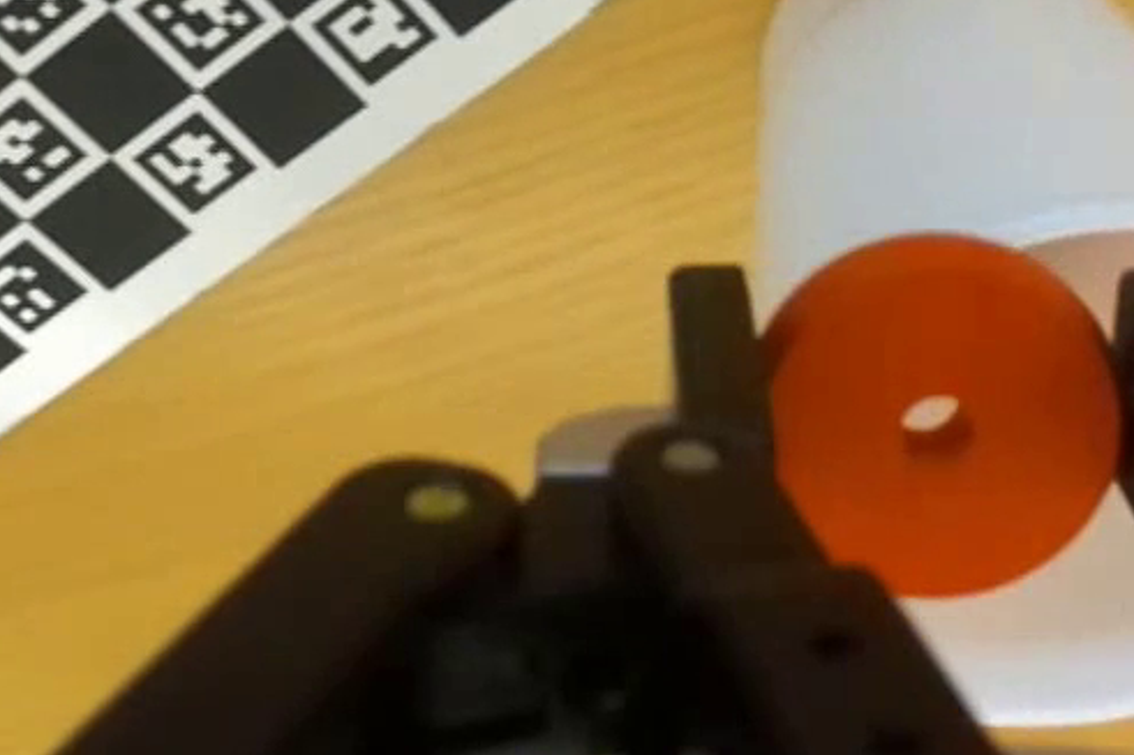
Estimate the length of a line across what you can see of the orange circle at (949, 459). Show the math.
True span ~ 3.8 cm
Edge pixels: (934, 233), (959, 597)
Span in the image = sqrt((959 - 934)**2 + (597 - 233)**2) = 365 px
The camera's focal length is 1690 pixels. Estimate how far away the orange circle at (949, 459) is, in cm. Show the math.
Distance from the camera = focal length * true span / span in the image = 1690 * 3.8 / 365 = 17.6 cm
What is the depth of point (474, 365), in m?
0.334
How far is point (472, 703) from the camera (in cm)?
11.5
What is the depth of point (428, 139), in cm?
30.6
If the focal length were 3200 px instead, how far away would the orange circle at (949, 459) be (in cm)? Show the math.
Distance from the camera = focal length * true span / span in the image = 3200 * 3.8 / 365 = 33.3 cm
